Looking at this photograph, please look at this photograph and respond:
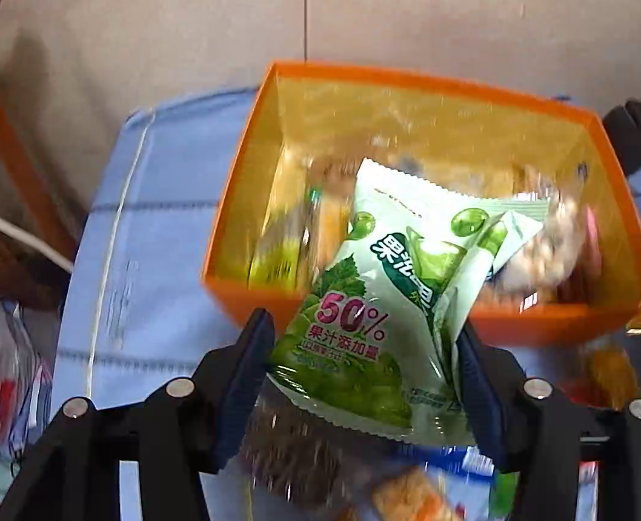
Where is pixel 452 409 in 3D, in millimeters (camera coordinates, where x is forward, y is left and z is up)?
(101, -39, -46)

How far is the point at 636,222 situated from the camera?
0.753 ft

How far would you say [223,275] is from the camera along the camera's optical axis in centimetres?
24.6

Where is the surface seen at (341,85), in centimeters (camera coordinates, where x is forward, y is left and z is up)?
(31.7, -1.7, 16.1)

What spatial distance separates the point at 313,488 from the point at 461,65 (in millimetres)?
450

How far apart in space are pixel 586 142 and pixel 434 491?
0.36 metres

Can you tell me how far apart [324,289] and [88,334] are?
0.30 m

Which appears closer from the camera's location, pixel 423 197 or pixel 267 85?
pixel 423 197

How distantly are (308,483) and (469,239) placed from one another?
22.4cm

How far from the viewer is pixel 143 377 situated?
0.30 meters

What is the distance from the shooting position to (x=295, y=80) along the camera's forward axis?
316 mm

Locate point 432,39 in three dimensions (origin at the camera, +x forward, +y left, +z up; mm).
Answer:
(340, -118, 239)

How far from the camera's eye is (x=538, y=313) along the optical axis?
0.660 feet

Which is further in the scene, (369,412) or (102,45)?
(102,45)

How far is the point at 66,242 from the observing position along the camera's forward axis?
0.39m

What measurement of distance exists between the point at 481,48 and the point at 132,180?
42.5cm

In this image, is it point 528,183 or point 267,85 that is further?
point 528,183

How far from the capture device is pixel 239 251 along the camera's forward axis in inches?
10.92

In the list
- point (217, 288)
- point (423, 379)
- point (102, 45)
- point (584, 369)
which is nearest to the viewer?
point (423, 379)

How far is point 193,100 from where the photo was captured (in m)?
0.41

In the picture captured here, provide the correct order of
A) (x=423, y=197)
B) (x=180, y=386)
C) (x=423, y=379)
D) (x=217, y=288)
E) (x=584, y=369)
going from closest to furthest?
1. (x=180, y=386)
2. (x=423, y=379)
3. (x=423, y=197)
4. (x=217, y=288)
5. (x=584, y=369)

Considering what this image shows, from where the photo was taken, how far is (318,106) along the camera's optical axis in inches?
13.54

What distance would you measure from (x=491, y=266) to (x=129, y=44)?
1.439 feet
